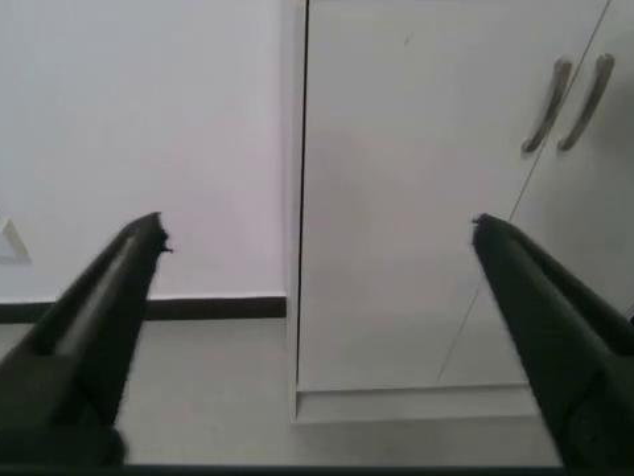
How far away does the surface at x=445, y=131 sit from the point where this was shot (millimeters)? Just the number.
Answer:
450
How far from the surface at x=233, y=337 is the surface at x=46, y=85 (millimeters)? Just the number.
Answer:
631
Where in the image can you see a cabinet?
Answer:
x=433, y=198
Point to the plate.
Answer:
not found
